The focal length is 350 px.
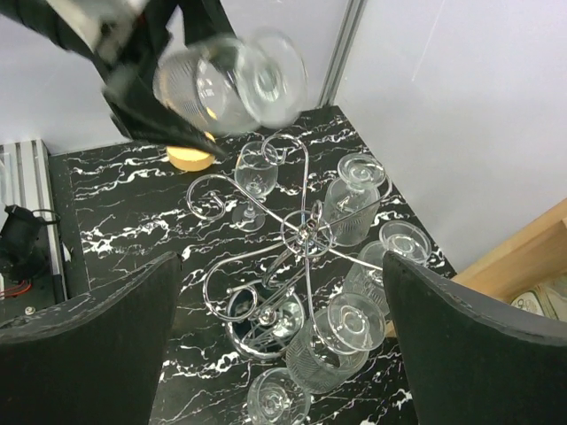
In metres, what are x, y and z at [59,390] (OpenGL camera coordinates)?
(-0.046, -0.035, -0.069)

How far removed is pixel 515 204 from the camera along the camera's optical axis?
1.945 feet

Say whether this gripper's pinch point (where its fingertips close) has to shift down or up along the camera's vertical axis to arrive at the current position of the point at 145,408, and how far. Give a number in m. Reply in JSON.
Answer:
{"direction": "down", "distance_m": 0.043}

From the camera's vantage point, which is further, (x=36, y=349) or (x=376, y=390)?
(x=376, y=390)

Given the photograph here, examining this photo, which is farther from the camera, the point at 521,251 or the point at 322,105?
the point at 322,105

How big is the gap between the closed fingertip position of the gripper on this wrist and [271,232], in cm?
58.8

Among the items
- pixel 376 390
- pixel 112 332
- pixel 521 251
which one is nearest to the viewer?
pixel 112 332

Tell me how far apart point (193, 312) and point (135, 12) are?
1.676 ft

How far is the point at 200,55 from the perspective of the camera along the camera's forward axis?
23.3 cm

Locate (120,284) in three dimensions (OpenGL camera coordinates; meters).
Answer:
(-0.050, -0.021, -0.104)

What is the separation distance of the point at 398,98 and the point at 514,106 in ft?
0.886

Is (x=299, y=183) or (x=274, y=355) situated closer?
(x=274, y=355)

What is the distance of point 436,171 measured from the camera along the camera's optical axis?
73.6 centimetres

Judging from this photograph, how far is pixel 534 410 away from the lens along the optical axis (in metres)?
0.063

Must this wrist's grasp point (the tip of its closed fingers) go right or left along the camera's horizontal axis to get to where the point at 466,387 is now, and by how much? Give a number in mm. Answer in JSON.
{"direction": "right", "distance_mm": 44}

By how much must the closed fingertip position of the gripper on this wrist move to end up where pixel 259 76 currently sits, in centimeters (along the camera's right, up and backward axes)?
(-1.6, 10.7, -6.8)

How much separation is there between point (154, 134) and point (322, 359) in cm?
24.5

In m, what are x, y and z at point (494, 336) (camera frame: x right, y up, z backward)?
(0.042, -0.024, -0.069)

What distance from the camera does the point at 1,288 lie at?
1.884 ft

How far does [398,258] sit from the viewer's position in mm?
131

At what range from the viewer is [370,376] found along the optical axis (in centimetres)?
61.1

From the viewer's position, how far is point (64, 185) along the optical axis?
71.3 centimetres

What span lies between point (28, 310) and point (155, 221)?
0.833 ft

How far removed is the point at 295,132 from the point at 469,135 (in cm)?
42.4

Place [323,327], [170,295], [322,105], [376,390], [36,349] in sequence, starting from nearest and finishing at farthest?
[36,349], [170,295], [323,327], [376,390], [322,105]

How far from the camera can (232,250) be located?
0.698 meters

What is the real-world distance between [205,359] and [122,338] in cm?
53.4
